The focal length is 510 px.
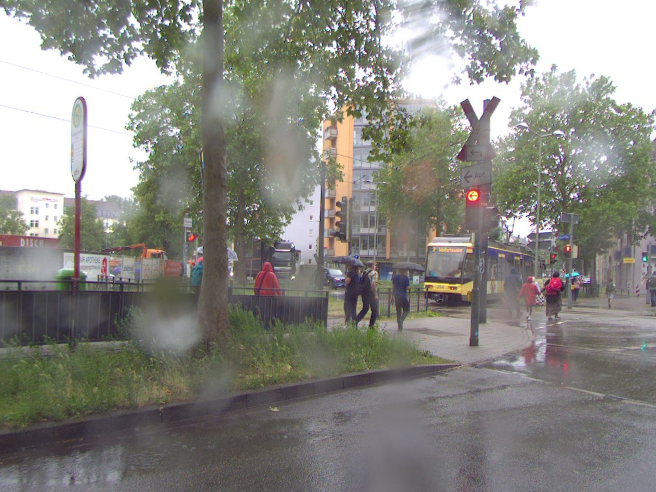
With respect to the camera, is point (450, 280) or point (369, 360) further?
point (450, 280)

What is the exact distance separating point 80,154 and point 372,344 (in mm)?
5488

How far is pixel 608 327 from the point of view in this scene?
1407 cm

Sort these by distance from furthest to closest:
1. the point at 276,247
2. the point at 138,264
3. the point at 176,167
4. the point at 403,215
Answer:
the point at 403,215 > the point at 276,247 > the point at 138,264 > the point at 176,167

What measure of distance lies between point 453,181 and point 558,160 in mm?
33629

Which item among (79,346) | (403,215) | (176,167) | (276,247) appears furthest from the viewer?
(403,215)

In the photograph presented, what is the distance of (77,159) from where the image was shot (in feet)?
23.0

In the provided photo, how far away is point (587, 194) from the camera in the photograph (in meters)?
36.1

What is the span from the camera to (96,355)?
20.9 ft

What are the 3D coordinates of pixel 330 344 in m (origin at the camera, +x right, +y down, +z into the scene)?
(0.02, 1.54, 8.26)

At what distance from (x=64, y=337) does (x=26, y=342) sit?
879 millimetres

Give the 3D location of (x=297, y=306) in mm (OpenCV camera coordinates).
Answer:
(-655, 1226, 10654)

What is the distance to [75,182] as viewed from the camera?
7.16 m

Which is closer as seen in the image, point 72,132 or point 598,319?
point 72,132

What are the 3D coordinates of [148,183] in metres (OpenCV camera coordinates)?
(-9.99, -3.35, 27.77)

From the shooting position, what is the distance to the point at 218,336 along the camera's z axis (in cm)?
674

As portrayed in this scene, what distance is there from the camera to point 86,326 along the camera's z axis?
711 centimetres

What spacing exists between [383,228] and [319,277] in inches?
1673

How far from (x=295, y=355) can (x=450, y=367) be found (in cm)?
250

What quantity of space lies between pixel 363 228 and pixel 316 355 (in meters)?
60.6

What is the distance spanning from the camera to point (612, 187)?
37.9 m

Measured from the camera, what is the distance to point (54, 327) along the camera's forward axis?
22.1 ft

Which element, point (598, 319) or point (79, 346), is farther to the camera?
point (598, 319)
